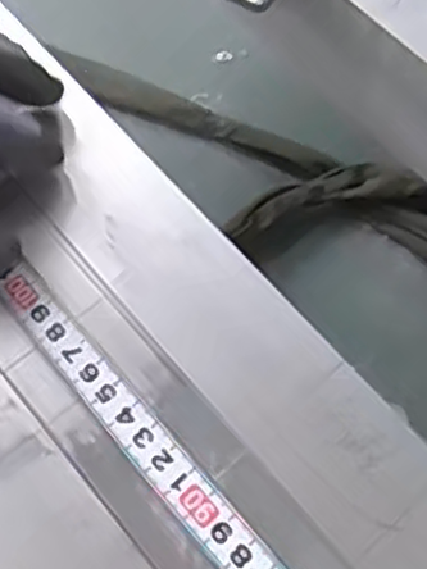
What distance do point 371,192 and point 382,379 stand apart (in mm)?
225

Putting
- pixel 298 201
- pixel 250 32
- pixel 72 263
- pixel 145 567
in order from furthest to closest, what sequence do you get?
pixel 250 32, pixel 298 201, pixel 72 263, pixel 145 567

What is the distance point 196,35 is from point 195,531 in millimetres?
980

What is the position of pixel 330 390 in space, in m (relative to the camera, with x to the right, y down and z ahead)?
(0.042, 0.038, 0.335)

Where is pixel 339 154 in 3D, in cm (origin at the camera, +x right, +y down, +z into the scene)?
(18.1, -18.8, 128.6)

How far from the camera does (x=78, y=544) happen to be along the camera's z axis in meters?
0.302

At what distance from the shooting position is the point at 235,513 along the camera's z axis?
0.312m

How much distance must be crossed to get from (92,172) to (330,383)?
0.405 feet

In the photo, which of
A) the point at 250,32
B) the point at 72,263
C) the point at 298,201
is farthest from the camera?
the point at 250,32

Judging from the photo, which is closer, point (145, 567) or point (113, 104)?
point (145, 567)

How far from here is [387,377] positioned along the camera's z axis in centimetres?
107.4

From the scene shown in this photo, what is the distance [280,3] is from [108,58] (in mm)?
249

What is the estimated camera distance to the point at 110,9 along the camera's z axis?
115.2cm

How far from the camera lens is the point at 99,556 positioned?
0.302 meters

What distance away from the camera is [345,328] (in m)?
1.091

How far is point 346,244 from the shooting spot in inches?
43.98

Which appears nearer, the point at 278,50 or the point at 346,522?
the point at 346,522

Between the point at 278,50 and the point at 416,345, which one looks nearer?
the point at 416,345

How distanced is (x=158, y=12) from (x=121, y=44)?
67 millimetres

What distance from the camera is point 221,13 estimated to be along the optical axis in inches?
46.66

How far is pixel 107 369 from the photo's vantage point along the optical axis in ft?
1.075

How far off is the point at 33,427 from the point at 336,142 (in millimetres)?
1031

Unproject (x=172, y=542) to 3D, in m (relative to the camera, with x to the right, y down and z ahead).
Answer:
(-0.014, 0.085, 0.307)
